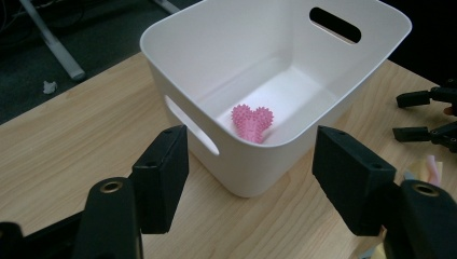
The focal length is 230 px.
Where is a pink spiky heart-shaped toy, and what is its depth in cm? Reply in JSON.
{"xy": [252, 122], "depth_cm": 31.1}
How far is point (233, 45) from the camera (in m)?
0.339
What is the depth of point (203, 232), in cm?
26.7
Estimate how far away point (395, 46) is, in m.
0.228
